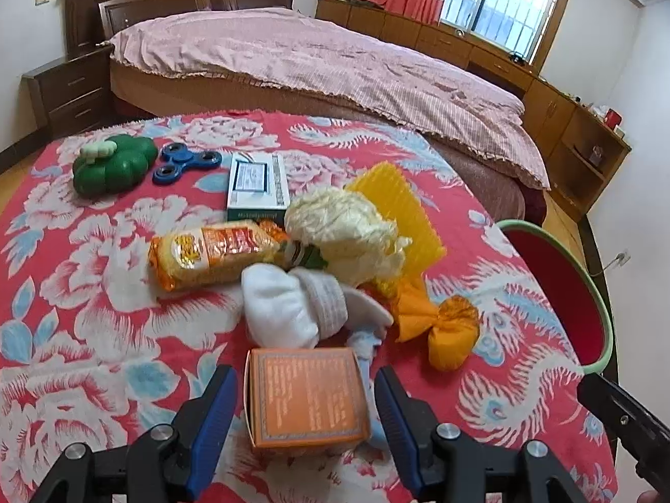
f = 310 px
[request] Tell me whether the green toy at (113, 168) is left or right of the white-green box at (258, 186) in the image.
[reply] left
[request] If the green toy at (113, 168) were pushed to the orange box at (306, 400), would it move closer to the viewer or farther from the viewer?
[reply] closer
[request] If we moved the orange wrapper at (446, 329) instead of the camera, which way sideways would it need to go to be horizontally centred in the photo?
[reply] left
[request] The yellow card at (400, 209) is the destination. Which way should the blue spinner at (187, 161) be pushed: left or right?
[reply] right
